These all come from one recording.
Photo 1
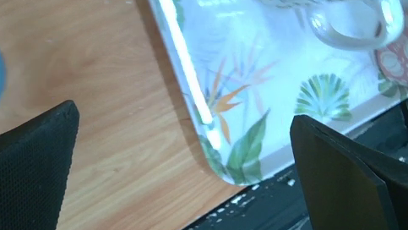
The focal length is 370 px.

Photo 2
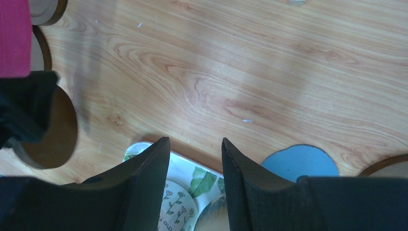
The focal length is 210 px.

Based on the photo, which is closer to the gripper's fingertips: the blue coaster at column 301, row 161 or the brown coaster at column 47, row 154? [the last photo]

The blue coaster.

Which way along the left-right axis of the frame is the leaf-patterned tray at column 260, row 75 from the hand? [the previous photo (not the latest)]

Right.

